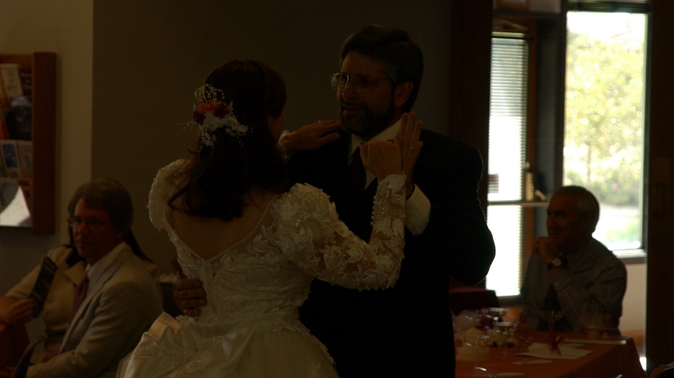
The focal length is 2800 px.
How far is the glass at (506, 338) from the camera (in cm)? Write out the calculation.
Endpoints: (504, 321), (504, 355)
Physical size ≈ 12.3 cm
Size in pixels = 355 - 321 = 34 px
Distance from the camera = focal length · physical size / size in pixels = 2800 · 12.3 / 34 = 1012.9 cm
